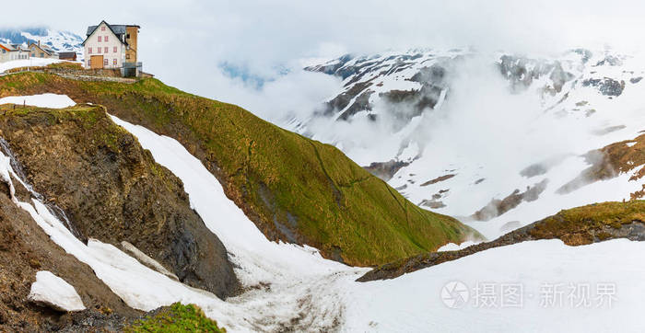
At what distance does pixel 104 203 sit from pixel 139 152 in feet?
18.9

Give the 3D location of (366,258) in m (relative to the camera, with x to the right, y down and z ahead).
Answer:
(6.46, 13.67, 62.44)

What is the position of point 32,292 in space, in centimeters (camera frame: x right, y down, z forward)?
(-930, 407, 1359)

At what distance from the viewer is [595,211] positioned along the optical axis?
91.1 feet

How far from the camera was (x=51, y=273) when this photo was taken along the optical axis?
15391 mm

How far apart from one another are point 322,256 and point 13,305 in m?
44.0

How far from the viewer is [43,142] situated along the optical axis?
25.7 meters

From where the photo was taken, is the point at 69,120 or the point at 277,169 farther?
the point at 277,169

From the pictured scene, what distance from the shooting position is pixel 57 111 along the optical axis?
1105 inches

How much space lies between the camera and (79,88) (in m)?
53.7

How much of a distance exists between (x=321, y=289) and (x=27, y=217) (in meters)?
22.8

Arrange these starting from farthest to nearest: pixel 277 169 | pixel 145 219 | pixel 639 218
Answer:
pixel 277 169 > pixel 145 219 > pixel 639 218

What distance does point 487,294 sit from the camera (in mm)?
23016

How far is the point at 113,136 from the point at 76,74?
1265 inches

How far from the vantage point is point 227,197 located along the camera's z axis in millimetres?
50438

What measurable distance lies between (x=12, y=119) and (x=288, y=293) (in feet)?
74.9

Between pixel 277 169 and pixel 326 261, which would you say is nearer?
pixel 326 261

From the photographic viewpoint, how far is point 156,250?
30.0m

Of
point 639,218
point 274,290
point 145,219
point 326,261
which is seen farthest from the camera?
point 326,261

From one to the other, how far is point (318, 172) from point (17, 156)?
163 ft

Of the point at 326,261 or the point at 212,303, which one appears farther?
the point at 326,261

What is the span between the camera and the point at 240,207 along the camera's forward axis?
167 ft

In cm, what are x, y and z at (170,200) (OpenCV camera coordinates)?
(-1251, 284, 3472)
